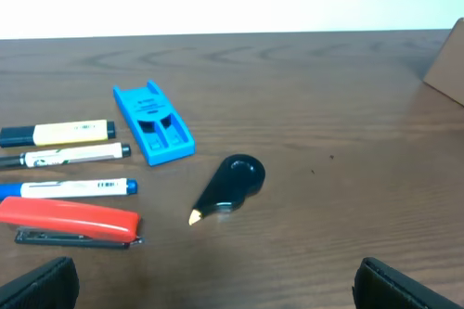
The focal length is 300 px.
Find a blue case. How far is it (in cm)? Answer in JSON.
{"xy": [157, 124], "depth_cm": 33.2}
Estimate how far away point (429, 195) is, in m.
0.314
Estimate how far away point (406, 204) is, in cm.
30.3
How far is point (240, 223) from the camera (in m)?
0.274
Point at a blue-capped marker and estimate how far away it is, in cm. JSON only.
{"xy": [113, 186], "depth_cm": 27.8}
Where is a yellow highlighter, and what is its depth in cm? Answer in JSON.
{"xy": [41, 135], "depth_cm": 31.8}
